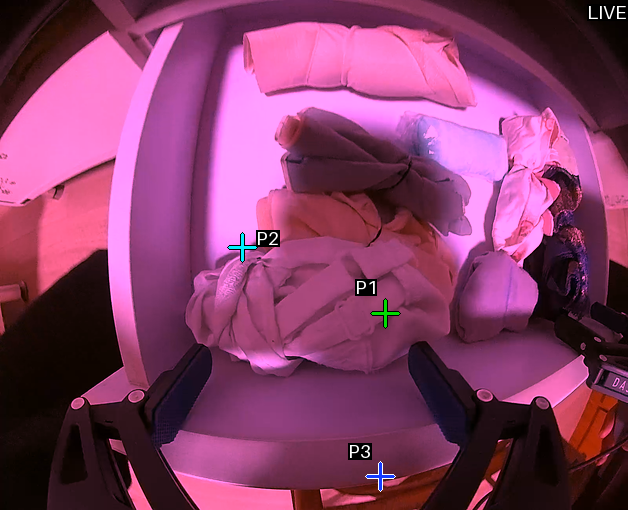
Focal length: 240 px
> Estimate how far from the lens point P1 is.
96 millimetres.
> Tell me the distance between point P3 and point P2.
155 millimetres.
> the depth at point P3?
68 millimetres.
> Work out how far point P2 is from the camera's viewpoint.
161 millimetres.
